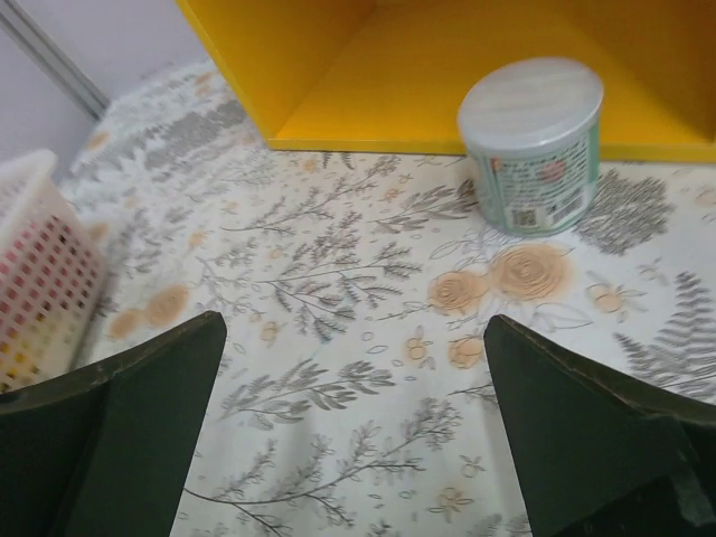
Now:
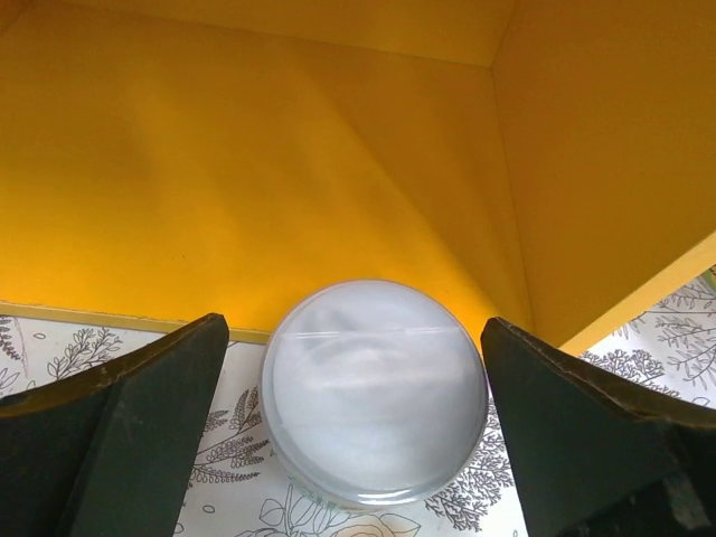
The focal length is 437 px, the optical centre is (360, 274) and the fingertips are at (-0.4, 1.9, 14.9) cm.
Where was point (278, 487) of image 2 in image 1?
[477, 223]
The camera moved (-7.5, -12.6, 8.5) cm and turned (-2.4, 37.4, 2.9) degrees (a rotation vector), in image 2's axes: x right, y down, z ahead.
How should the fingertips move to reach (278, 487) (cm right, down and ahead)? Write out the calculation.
Match in image 1: (477, 223)
Lens distortion: small
Corrected for the turn = (477, 223) rotated by (2.4, -37.4, -2.9) degrees = (176, 202)
Shift in y = 202 − 487 = -285 px
Pixels from centre = 202 − 274 = -72 px
Depth = (focal length × move down − pixels from centre × move ahead) / shift = (437 × (-12.6) − (-72) × 8.5) / (-285) = (-5506.2 − (-612)) / (-285) = -4894.2 / (-285) = 17.2 cm
Right of the camera = (x − centre x) × depth / focal length = (278 − 360) × 17.2 / 437 = -3.2 cm
Down from the camera = (y − centre y) × depth / focal length = (487 − 274) × 17.2 / 437 = 8.4 cm
From the fingertips = (right, down, depth) − fingertips = (-3.2, 8.4, 17.2) − (-0.4, 1.9, 14.9) = (-2.8, 6.5, 2.3) cm
Would closing now pinch that exact spot? no
